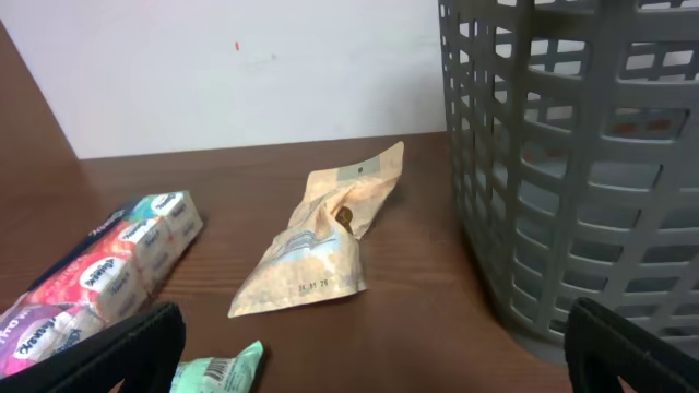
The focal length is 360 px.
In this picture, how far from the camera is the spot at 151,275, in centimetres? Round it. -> 34 centimetres.
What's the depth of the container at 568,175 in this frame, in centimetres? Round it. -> 16 centimetres.
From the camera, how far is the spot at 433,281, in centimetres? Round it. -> 33 centimetres.
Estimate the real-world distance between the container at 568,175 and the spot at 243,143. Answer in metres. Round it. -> 0.58 metres.
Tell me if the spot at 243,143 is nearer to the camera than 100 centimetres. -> Yes.
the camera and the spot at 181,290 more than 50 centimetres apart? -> No.
